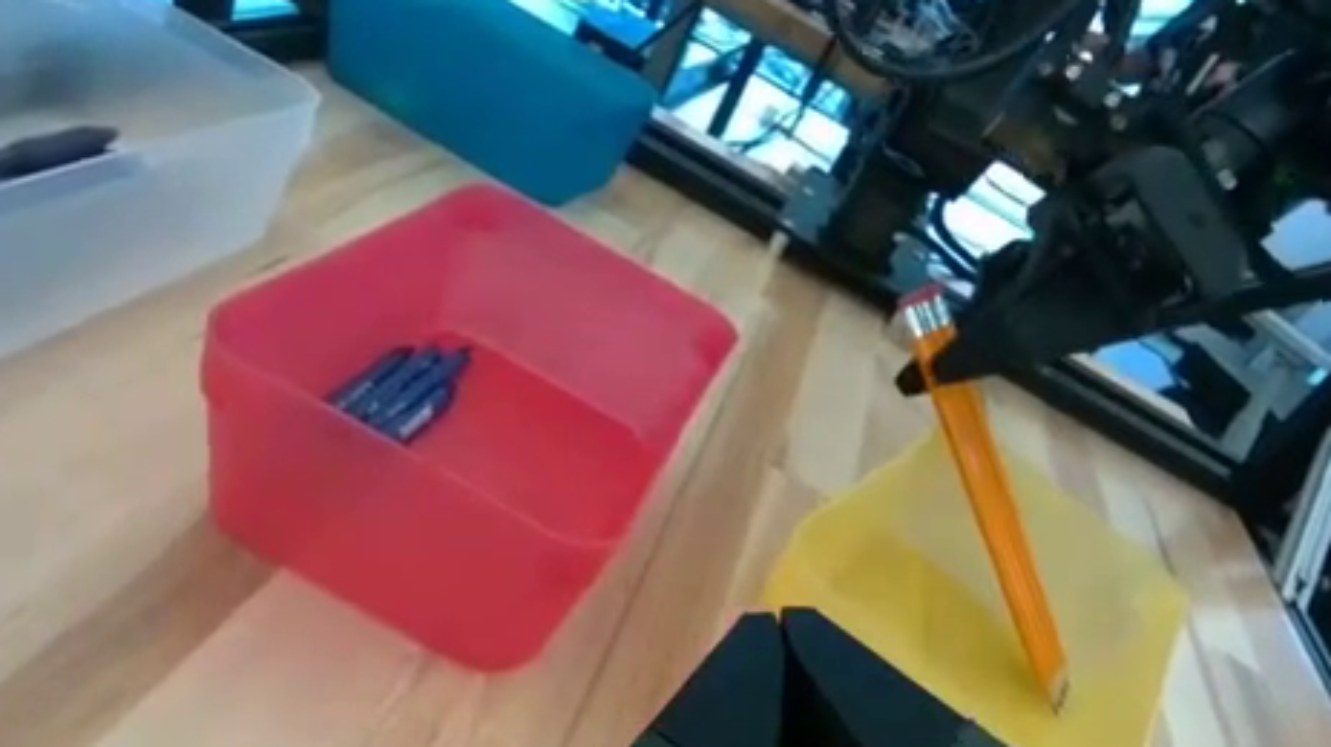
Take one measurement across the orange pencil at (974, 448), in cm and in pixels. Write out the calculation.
Real span ≈ 18.1 cm
Opposite edges: (918, 291), (1064, 700)
Span in pixels = √((1064 − 918)² + (700 − 291)²) = 434 px
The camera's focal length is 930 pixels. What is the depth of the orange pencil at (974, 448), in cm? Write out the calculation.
Distance from the camera = focal length × real span / span in pixels = 930 × 18.1 / 434 = 38.8 cm
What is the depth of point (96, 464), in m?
0.28
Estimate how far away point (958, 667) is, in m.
0.40
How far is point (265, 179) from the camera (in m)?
0.37
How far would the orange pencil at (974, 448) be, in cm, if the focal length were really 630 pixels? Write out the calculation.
Distance from the camera = focal length × real span / span in pixels = 630 × 18.1 / 434 = 26.3 cm
